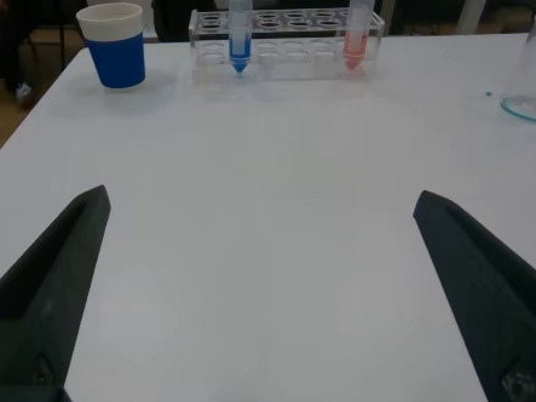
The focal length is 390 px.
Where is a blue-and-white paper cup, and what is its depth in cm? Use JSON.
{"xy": [109, 22], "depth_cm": 43.5}
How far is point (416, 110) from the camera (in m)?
0.450
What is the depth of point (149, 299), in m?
0.268
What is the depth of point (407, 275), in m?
0.277
